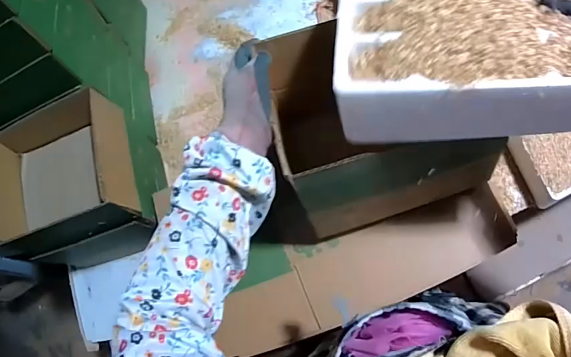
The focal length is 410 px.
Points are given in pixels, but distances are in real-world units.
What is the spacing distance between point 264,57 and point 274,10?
0.510 metres

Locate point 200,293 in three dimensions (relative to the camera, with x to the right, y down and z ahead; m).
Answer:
(-0.073, 0.097, 0.331)

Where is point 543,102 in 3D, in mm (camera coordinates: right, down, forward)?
(203, -56, 277)

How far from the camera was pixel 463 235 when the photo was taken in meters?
0.524

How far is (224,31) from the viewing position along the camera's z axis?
87.3cm

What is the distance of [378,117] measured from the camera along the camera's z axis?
12.34 inches

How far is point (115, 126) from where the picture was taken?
592mm

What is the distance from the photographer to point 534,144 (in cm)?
60.7

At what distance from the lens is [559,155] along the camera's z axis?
0.593 metres

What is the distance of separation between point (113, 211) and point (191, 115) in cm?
33.9

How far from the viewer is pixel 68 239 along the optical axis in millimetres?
588

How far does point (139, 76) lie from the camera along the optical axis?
0.822 meters

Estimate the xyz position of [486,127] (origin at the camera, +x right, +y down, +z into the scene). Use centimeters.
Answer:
(16.5, -3.9, 30.8)

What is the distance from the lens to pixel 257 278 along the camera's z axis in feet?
1.933
